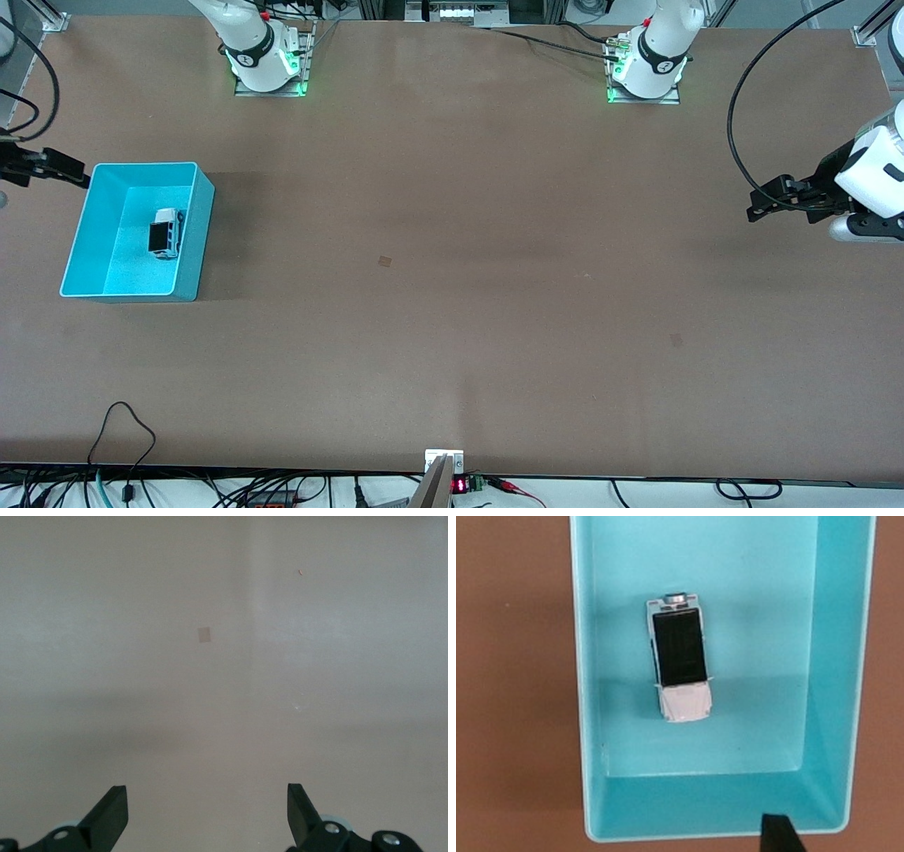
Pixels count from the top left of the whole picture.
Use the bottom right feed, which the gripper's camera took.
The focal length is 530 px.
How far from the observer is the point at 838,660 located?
49.2 cm

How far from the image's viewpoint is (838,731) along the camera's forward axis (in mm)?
503

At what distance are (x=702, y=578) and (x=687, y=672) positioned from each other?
98 millimetres

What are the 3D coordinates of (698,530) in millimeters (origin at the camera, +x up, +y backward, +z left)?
(148, -501, -17)

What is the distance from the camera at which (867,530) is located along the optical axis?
42.2cm

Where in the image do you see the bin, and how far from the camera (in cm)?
(833, 661), 49.9 cm

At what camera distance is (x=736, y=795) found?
55.3 centimetres

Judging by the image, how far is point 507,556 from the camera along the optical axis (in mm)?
493

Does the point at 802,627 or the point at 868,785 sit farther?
the point at 868,785

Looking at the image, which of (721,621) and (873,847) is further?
(873,847)

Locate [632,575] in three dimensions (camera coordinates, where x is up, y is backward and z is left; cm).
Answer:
(10.7, -51.0, 4.7)

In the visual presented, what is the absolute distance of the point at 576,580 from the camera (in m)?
0.41

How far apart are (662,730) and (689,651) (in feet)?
0.37

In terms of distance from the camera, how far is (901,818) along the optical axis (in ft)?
2.07

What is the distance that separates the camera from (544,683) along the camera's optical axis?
0.54 metres

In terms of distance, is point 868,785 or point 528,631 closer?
point 528,631

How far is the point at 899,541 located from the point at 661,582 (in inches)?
9.48

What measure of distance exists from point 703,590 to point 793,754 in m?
0.21
